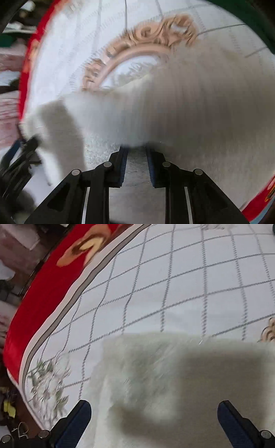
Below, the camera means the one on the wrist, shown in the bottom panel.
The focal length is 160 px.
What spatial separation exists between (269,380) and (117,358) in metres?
0.202

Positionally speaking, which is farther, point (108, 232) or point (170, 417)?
point (108, 232)

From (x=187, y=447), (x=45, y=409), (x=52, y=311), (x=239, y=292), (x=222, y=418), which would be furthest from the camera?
(x=52, y=311)

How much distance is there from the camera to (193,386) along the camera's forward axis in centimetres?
16.1

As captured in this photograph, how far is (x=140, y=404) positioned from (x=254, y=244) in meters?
0.332

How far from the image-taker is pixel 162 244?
0.809 feet

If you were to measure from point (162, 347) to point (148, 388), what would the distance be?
0.053 meters

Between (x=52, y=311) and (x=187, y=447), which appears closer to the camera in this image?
(x=187, y=447)

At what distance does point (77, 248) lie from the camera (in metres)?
0.335

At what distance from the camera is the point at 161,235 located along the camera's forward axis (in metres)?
0.257

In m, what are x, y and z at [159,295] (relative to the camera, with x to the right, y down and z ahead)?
(0.030, -0.058, 0.213)

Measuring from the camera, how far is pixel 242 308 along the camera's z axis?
165mm

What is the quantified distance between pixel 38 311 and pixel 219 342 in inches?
15.00

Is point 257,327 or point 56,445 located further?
point 257,327

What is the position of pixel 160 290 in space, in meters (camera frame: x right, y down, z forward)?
(0.032, -0.067, 0.216)

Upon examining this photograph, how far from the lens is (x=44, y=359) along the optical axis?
0.870 ft

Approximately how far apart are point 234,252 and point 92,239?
1.055 feet

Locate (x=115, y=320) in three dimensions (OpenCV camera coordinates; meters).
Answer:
(-0.032, -0.024, 0.226)

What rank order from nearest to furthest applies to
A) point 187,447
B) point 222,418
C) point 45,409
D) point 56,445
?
1. point 56,445
2. point 222,418
3. point 187,447
4. point 45,409

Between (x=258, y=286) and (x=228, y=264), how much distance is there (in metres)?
0.058

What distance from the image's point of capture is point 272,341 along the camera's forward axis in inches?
5.49

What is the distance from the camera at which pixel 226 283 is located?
0.183 meters

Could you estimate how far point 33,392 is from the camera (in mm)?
267
